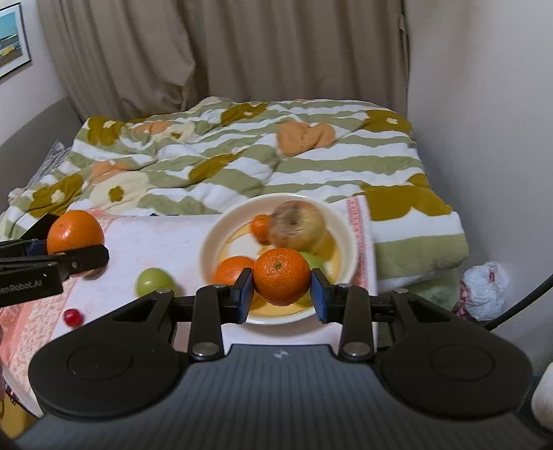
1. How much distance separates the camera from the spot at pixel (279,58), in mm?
Roughly 1193 mm from the viewpoint.
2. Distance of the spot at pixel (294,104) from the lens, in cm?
Looks like 116.9 cm.
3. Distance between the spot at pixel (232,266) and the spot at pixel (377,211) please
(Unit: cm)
My estimate is 34.7 cm.
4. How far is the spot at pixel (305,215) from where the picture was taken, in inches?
Estimated at 11.8 in.
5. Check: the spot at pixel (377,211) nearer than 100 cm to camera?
yes
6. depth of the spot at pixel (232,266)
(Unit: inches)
11.0 in.
